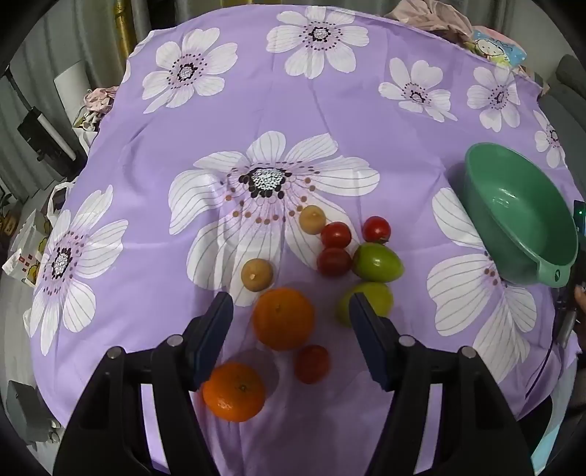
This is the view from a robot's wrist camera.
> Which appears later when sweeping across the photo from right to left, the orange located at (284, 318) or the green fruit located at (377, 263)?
the orange
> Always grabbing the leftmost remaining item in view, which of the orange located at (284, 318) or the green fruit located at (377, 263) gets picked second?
the green fruit
